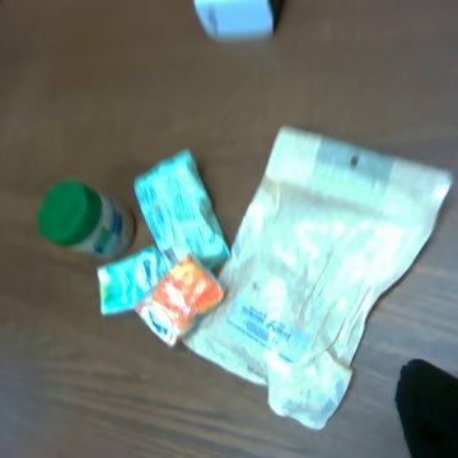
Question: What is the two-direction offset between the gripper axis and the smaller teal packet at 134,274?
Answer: 7.1 centimeters to the left; 14.7 centimeters down

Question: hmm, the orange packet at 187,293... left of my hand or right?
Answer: left

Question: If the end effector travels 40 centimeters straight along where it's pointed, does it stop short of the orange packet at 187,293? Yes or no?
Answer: No

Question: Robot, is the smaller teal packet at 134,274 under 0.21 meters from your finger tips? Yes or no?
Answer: No

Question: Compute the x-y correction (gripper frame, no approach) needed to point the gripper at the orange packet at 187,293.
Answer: 1.5 centimeters to the left; 13.4 centimeters down

